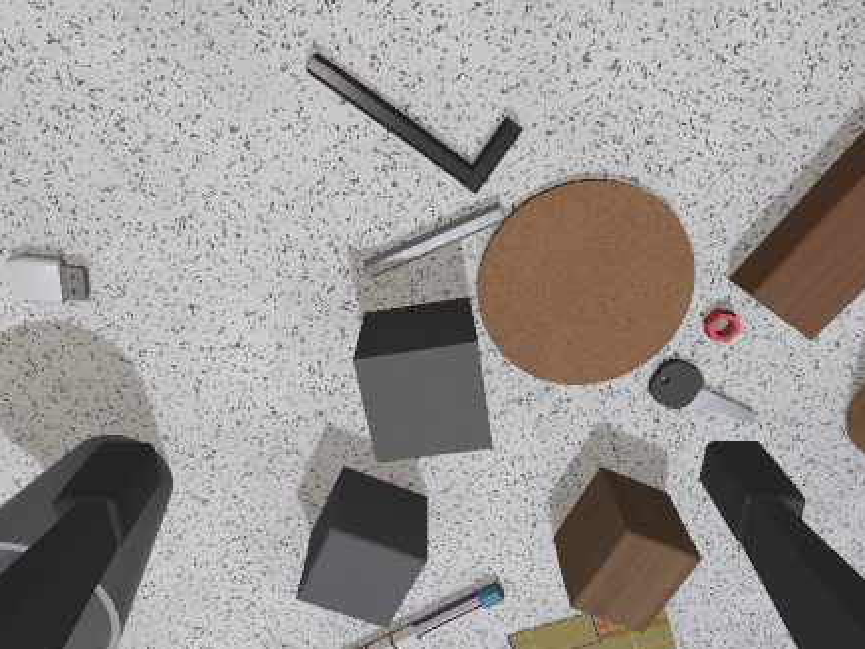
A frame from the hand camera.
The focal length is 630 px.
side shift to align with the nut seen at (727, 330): 12.7 cm to the right
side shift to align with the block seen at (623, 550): 7.9 cm to the right
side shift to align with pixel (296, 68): 4.9 cm to the left
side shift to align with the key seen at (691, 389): 11.5 cm to the right
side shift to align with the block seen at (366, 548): 2.8 cm to the left
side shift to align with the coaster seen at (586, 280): 6.4 cm to the right
